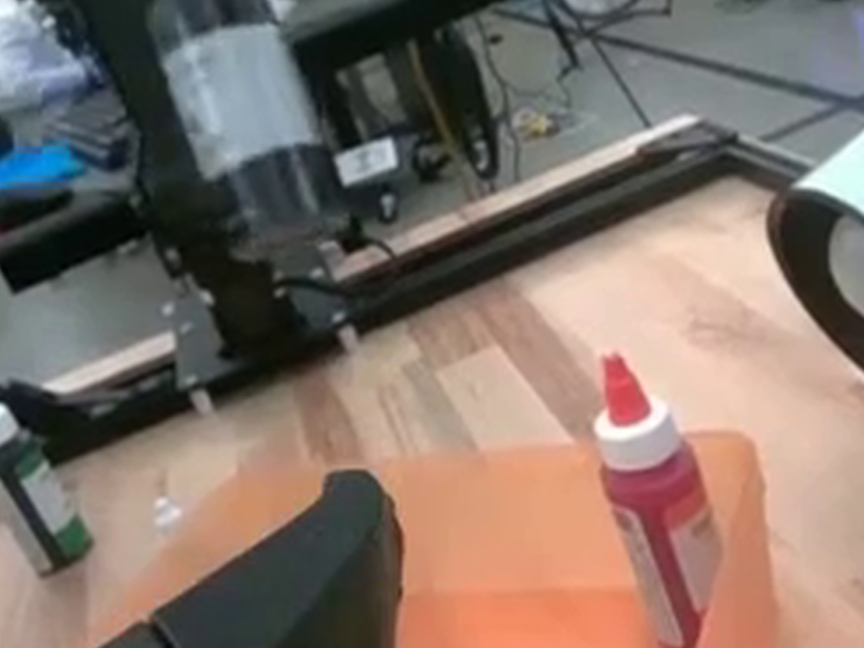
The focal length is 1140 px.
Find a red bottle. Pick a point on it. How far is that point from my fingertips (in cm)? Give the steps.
Where the fingertips would meet: at (658, 515), depth ≈ 10.9 cm
Red bottle: at (648, 509), depth ≈ 39.6 cm
Ahead = object depth - fingertip depth = 39.6 - 10.9 = 28.7 cm
Right of the fingertips ≈ 2.4 cm
Down from the fingertips ≈ 4.7 cm
Straight-line distance = √(ahead² + right² + down²) = √(28.7² + 2.4² + 4.7²) = 29.2 cm
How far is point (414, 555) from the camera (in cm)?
50.9
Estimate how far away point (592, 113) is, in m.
3.999
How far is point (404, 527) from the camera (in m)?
0.503
